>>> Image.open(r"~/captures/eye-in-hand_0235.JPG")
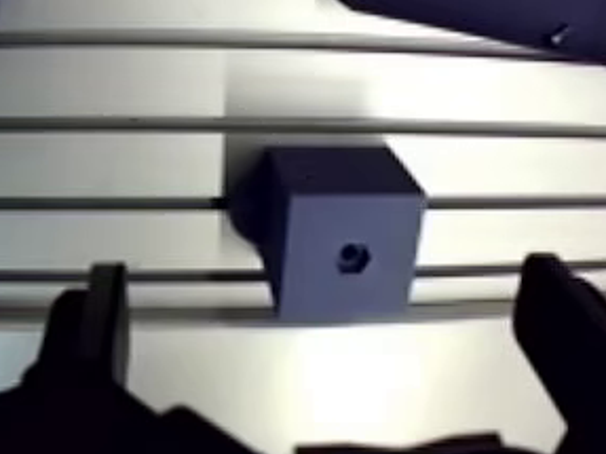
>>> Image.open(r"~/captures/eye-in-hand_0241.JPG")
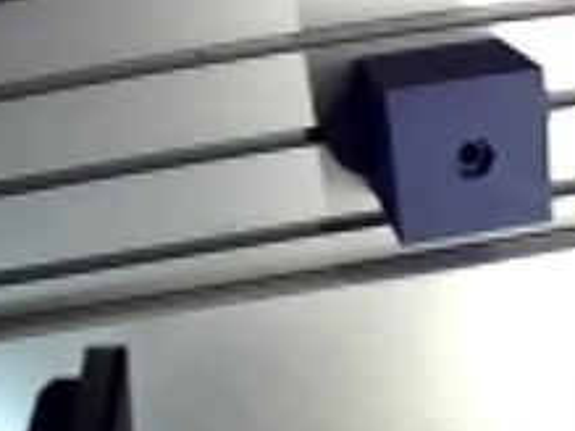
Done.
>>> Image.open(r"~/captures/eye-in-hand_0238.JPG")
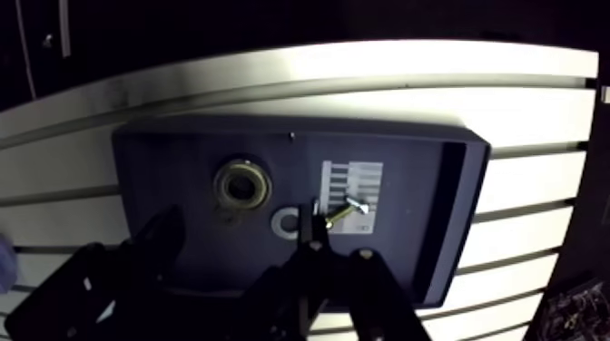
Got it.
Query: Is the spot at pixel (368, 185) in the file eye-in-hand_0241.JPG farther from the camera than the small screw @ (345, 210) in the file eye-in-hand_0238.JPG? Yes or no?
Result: Yes
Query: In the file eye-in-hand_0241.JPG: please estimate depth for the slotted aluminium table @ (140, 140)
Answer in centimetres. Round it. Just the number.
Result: 51
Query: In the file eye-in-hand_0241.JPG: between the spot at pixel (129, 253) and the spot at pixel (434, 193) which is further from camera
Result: spot at pixel (129, 253)
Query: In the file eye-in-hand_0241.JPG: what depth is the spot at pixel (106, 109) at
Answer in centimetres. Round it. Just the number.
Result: 50
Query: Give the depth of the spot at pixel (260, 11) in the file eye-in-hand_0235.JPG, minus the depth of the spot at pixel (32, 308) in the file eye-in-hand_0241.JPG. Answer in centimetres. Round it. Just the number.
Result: -10
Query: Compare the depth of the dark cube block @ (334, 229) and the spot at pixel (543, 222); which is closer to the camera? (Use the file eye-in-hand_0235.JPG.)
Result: dark cube block @ (334, 229)
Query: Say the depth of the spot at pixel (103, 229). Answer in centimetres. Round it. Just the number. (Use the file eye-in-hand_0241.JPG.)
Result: 52
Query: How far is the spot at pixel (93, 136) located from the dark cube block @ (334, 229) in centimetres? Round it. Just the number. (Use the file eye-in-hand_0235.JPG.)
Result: 15
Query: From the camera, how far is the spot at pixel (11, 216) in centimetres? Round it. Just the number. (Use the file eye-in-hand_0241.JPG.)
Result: 51
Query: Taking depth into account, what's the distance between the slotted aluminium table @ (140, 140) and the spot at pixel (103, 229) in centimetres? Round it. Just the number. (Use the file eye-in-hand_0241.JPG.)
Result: 5
